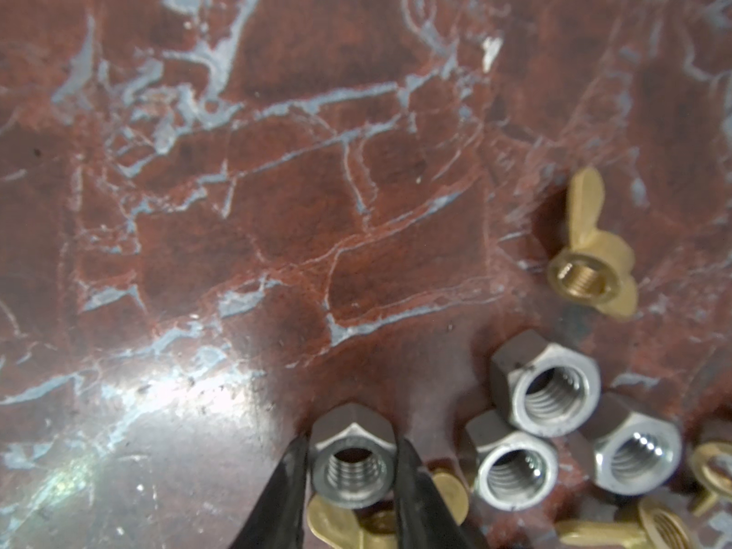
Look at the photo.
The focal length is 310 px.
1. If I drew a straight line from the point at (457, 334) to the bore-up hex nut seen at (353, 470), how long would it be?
Roughly 4.9 cm
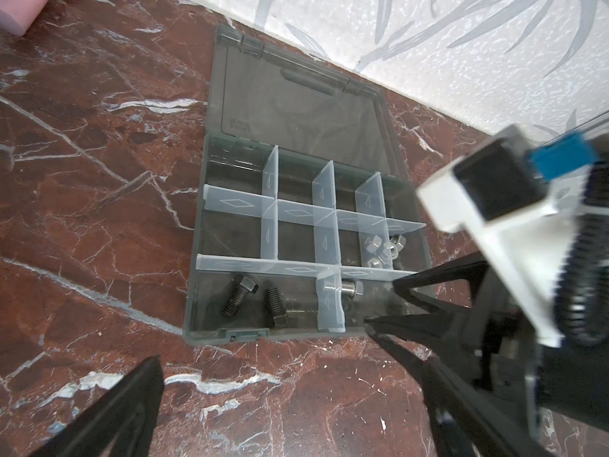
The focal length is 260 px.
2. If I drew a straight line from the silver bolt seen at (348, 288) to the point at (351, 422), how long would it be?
Roughly 13.9 cm
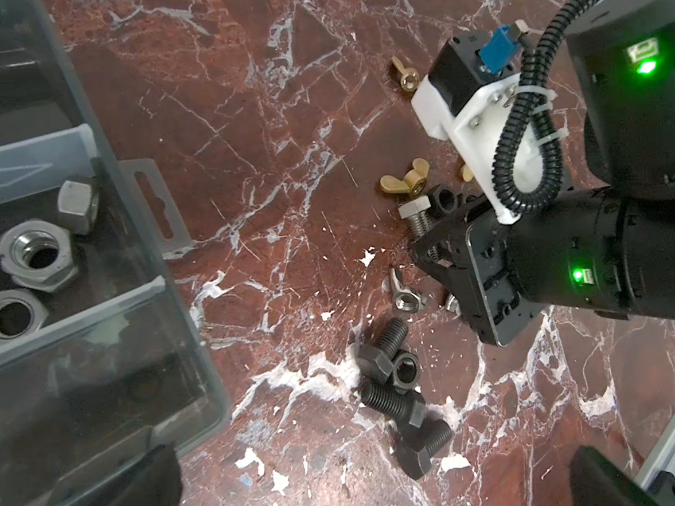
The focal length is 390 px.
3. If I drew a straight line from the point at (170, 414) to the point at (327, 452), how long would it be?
Roughly 9.6 cm
